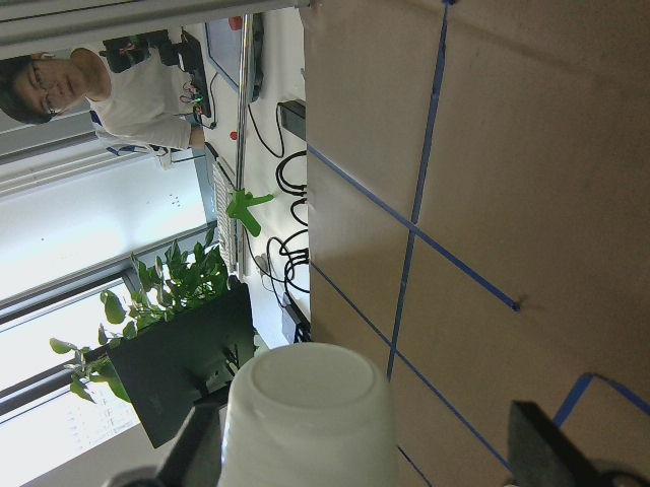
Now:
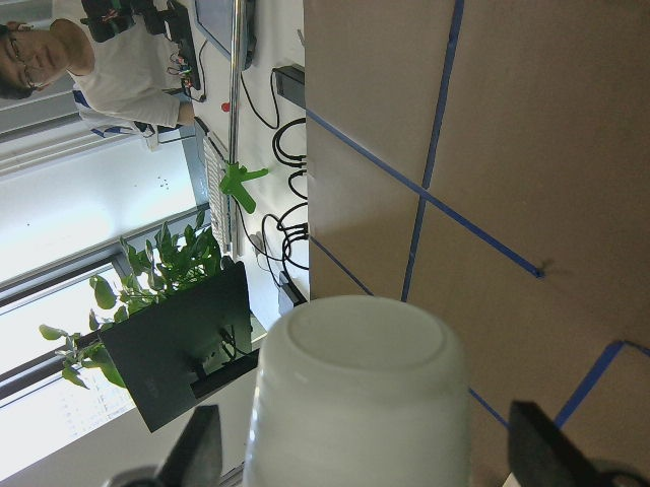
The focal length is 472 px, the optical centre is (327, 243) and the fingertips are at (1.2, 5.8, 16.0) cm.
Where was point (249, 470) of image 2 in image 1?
[221, 485]
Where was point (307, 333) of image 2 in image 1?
[267, 377]
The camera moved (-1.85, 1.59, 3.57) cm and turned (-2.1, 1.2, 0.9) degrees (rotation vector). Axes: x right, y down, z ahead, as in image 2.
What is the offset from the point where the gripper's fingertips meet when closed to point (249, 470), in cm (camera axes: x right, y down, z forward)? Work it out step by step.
Same point in image 1: (221, 485)
Lens distortion: small
With the camera's turn undone = (221, 485) rotated by (2.1, -1.2, -0.9) degrees = (216, 466)
Shift in x = 216 - 249 = -33 px
Pixels from centre = 216 - 327 = -111 px
Depth = (focal length * move right - pixels from centre * move ahead) / shift = (472 * (-1.85) - (-111) * 3.57) / (-33) = (-873.2 - (-396.27)) / (-33) = -476.93 / (-33) = 14.5 cm
Right of the camera = (x - centre x) * depth / focal length = (249 - 327) * 14.5 / 472 = -2.4 cm
Down from the camera = (y - centre y) * depth / focal length = (470 - 243) * 14.5 / 472 = 7.0 cm
From the fingertips = (right, down, depth) - fingertips = (-2.4, 7.0, 14.5) - (1.2, 5.8, 16.0) = (-3.6, 1.2, -1.5) cm
Between the fingers? maybe
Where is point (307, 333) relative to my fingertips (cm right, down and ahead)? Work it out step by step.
Same point in image 1: (267, 377)
Lens distortion: small
With the camera's turn undone = (267, 377) rotated by (2.1, -1.2, -0.9) degrees = (260, 360)
Shift in x = 260 - 307 = -47 px
Pixels from centre = 260 - 327 = -67 px
Depth = (focal length * move right - pixels from centre * move ahead) / shift = (472 * (-1.85) - (-67) * 3.57) / (-47) = (-873.2 - (-239.19)) / (-47) = -634.01 / (-47) = 13.5 cm
Right of the camera = (x - centre x) * depth / focal length = (307 - 327) * 13.5 / 472 = -0.6 cm
Down from the camera = (y - centre y) * depth / focal length = (333 - 243) * 13.5 / 472 = 2.6 cm
From the fingertips = (right, down, depth) - fingertips = (-0.6, 2.6, 13.5) - (1.2, 5.8, 16.0) = (-1.8, -3.2, -2.5) cm
Between the fingers? no
